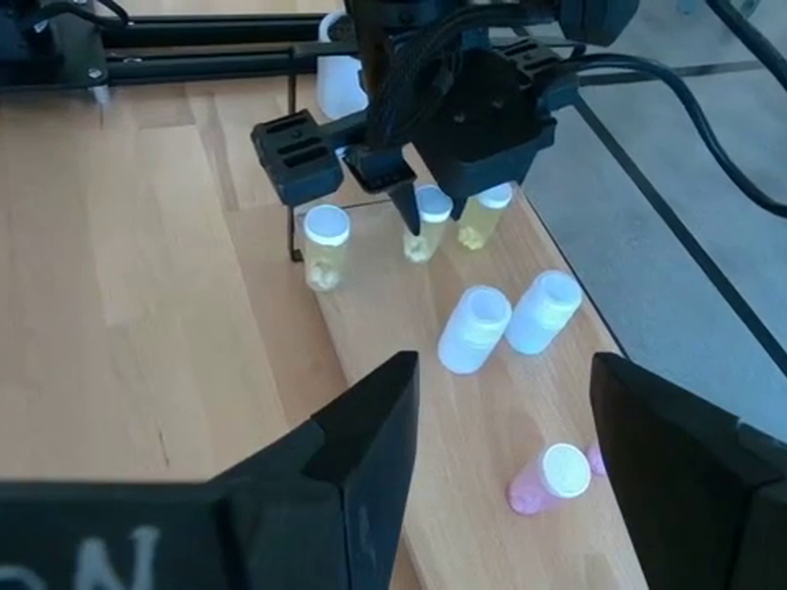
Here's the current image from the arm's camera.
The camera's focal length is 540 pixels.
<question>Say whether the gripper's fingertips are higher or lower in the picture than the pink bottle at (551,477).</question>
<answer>higher</answer>
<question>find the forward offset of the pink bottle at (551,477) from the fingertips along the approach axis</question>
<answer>121 mm</answer>
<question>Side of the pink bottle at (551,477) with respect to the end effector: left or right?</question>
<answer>right</answer>
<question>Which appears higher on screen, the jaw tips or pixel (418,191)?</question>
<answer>pixel (418,191)</answer>
